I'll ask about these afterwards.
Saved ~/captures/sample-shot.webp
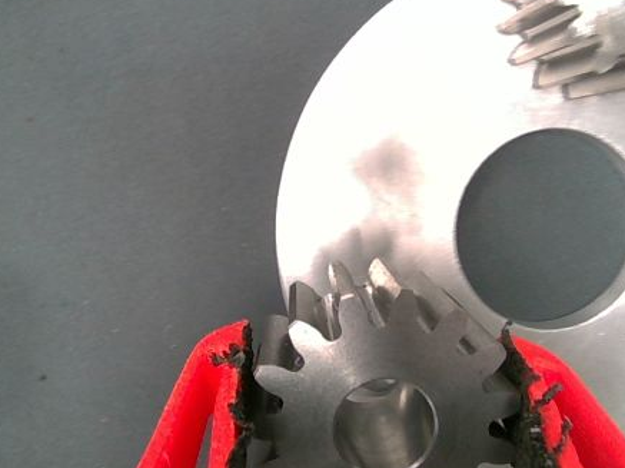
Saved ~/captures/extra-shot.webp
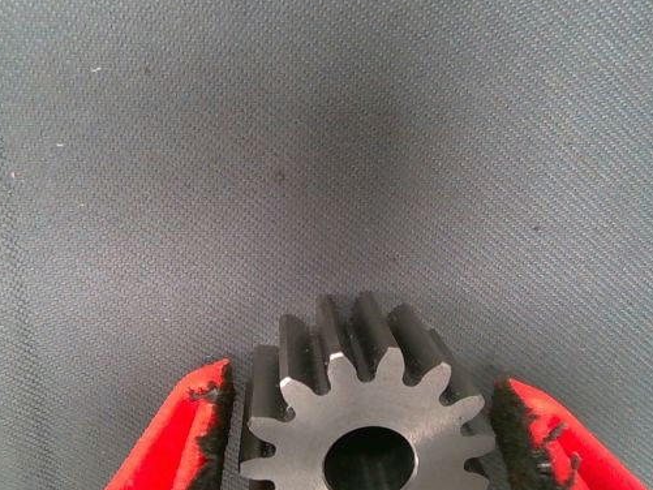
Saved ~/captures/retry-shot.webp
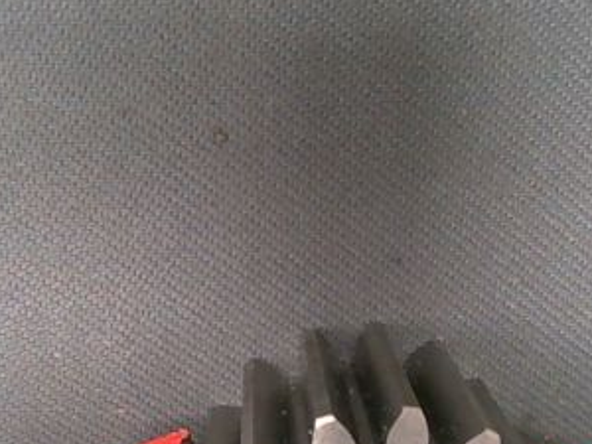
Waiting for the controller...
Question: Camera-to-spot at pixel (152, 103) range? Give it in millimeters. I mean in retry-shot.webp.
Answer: ~92 millimeters

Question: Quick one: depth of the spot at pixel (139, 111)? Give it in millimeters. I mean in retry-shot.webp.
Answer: ~92 millimeters

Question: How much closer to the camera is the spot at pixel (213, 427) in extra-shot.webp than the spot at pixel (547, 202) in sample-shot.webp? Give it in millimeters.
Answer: 73 millimeters

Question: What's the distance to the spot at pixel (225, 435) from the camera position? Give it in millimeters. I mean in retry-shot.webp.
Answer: ~88 millimeters

